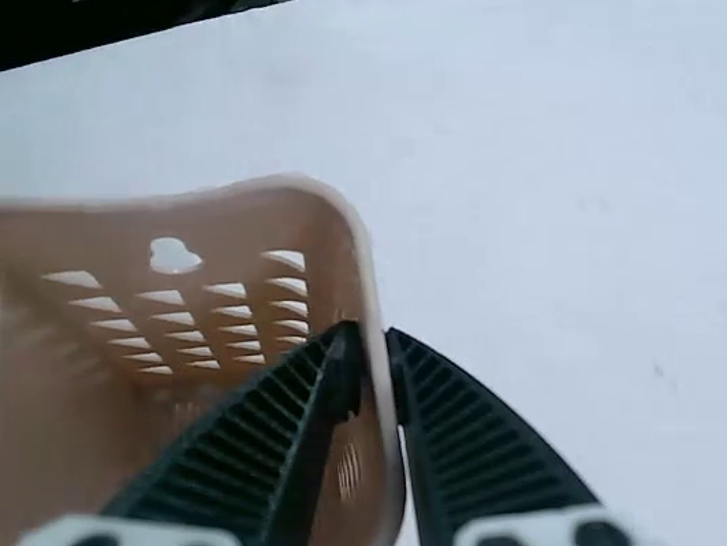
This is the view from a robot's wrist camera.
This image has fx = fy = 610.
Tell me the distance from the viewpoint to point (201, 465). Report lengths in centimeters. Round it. 9
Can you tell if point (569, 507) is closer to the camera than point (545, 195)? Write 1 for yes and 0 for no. 1
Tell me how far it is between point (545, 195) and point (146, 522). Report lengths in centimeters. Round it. 24
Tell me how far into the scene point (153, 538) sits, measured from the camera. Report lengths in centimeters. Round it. 8
